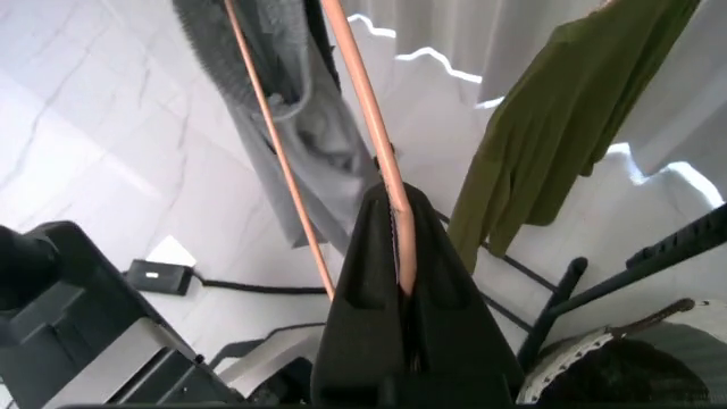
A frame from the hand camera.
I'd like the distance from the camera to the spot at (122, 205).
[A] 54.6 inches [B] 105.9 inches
[A] 54.6 inches
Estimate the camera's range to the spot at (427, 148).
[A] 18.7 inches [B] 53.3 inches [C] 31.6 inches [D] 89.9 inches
[B] 53.3 inches
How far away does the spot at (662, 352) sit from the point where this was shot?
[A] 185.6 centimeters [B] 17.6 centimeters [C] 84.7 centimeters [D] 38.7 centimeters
[C] 84.7 centimeters
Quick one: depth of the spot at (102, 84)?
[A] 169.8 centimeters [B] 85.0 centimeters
[A] 169.8 centimeters
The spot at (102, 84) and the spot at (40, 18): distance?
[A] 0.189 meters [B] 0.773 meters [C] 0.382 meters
[B] 0.773 meters
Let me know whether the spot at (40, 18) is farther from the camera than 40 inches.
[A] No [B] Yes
[B] Yes
